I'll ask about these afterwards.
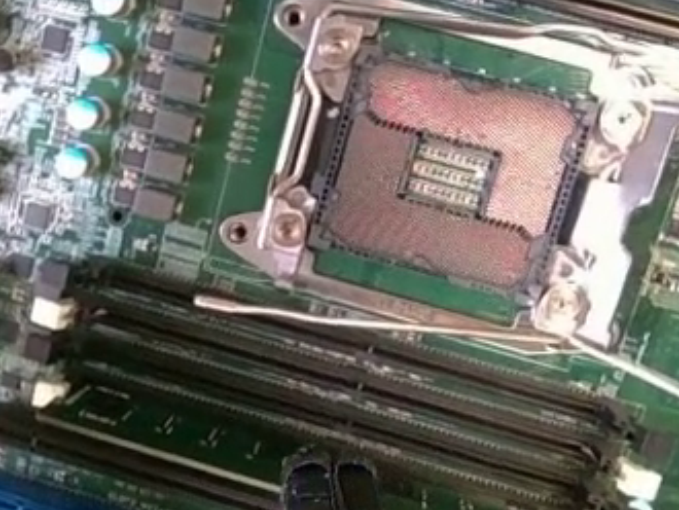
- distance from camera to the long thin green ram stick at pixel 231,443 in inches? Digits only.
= 7.8
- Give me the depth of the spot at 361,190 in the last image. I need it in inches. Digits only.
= 8.0
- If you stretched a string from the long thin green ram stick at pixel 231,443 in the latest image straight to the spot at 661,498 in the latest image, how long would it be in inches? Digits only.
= 4.4
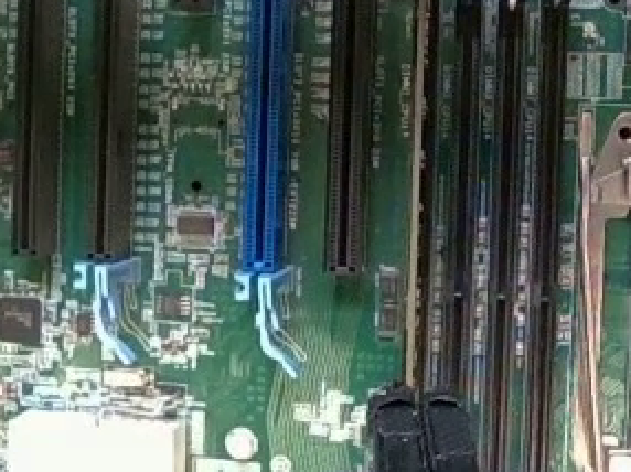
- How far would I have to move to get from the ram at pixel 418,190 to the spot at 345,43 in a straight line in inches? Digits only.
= 1.6
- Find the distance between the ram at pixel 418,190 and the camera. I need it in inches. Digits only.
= 8.3
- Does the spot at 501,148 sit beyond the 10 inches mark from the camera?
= nope
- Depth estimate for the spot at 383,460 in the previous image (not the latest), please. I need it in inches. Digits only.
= 8.4
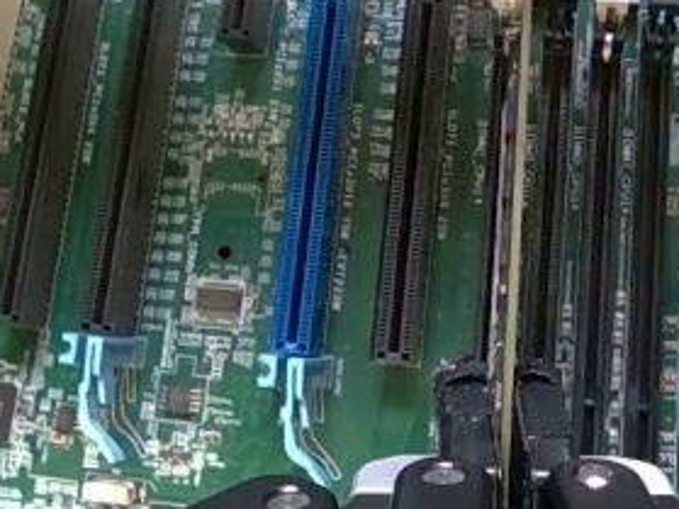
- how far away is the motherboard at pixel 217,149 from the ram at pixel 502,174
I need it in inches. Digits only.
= 2.5
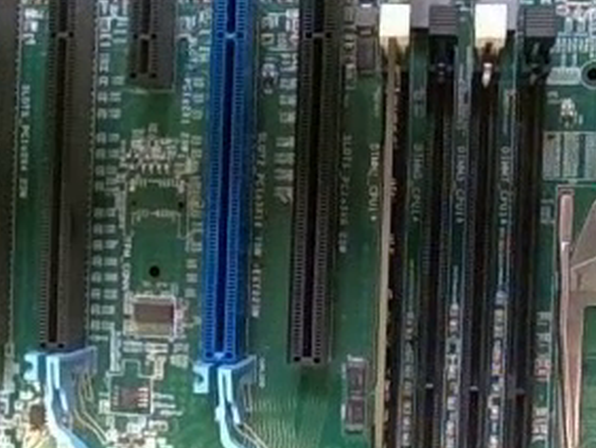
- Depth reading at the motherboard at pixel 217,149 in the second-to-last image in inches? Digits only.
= 8.4
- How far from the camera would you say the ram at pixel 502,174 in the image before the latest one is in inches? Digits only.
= 7.6
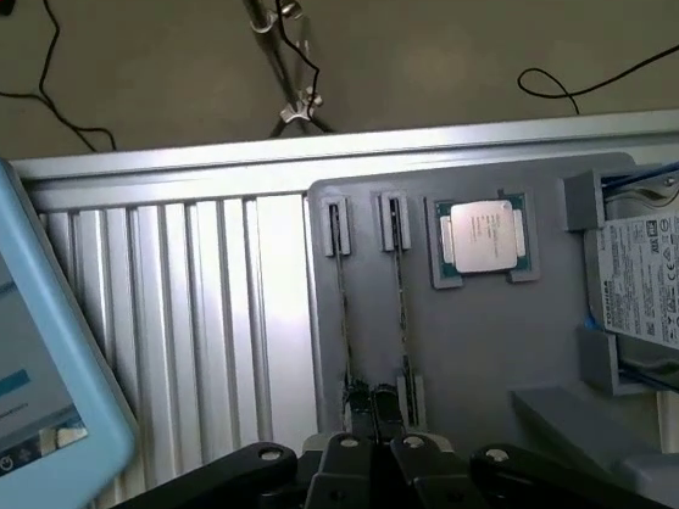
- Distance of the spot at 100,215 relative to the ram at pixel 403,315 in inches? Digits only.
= 8.2
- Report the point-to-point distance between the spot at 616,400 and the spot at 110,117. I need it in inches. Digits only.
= 48.9
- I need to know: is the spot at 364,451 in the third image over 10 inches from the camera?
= nope
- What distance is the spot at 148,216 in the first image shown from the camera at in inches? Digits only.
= 8.0
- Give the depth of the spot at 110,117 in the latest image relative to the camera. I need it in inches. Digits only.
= 46.8
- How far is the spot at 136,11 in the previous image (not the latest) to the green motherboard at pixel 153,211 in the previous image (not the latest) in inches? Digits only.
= 1.9
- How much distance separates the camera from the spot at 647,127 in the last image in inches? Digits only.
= 12.2
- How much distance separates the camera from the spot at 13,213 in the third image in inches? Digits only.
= 8.3
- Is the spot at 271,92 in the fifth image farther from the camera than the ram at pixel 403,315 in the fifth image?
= yep
